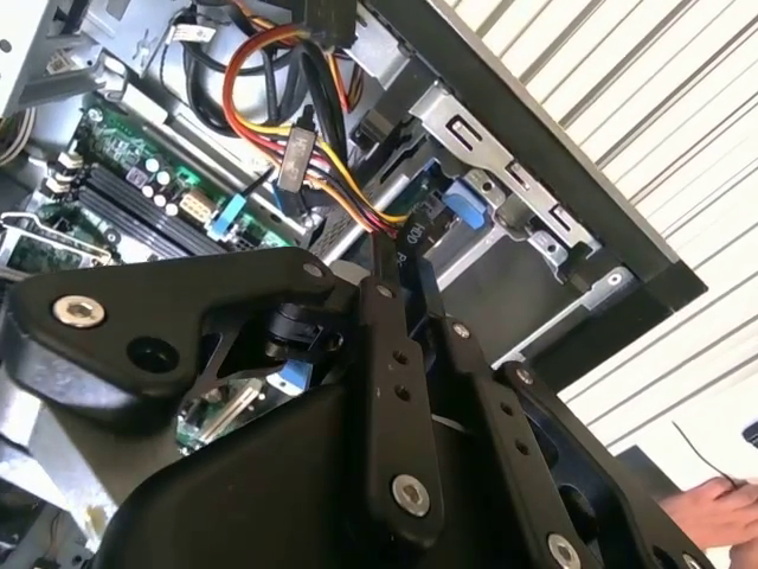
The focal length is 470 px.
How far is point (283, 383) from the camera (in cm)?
21.5
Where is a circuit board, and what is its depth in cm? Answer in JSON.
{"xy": [114, 142], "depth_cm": 30.0}
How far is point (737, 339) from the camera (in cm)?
38.8
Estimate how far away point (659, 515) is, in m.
0.087
